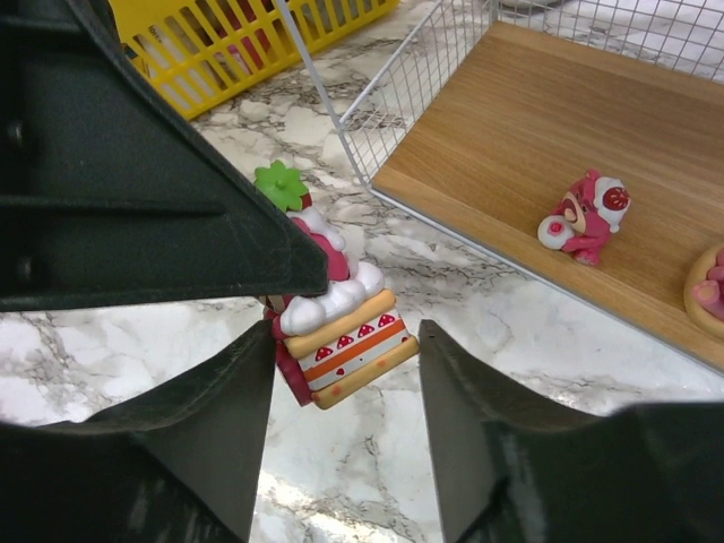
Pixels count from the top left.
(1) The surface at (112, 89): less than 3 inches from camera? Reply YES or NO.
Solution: NO
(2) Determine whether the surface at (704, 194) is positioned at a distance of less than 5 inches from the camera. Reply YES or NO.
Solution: NO
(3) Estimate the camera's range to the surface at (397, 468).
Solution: approx. 11.5 inches
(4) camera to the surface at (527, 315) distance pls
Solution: approx. 12.0 inches
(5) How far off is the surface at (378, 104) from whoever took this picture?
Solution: approx. 16.1 inches
